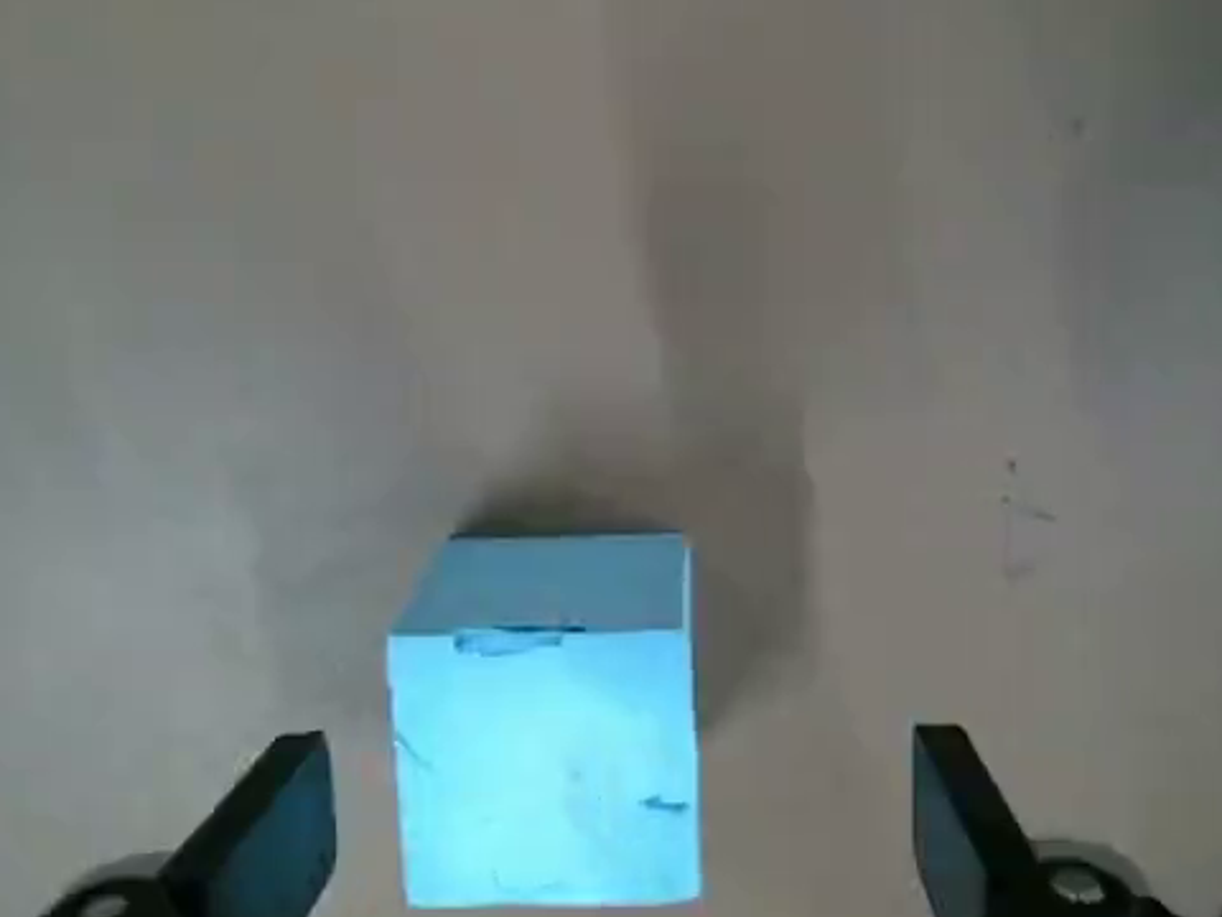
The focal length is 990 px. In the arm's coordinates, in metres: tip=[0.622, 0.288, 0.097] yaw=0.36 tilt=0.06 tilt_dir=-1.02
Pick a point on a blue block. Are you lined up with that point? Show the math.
Blue block: at (548, 717)
Where the gripper would land: (636, 682)
Error right in the picture ~ -0.016 m
Error up in the picture ~ -0.007 m
Picture right, in the arm's axes = (cos(yaw), sin(yaw)) = (cos(0.36), sin(0.36)) = (0.936, 0.352)
Picture up, in the arm's axes = (-sin(yaw), cos(yaw)) = (-0.352, 0.936)
Move = error right * picture right + error up * picture up = -0.016 * (0.936, 0.352) + (-0.007) * (-0.352, 0.936) = (-0.013, -0.012) m
New position = tip + move = (0.622, 0.288) + (-0.013, -0.012) = (0.609, 0.276) m
Length of the move = sqrt((-0.013)**2 + (-0.012)**2) = 0.018 m
Lined up (within 0.02 m)? 0.018 < 0.02, so yes
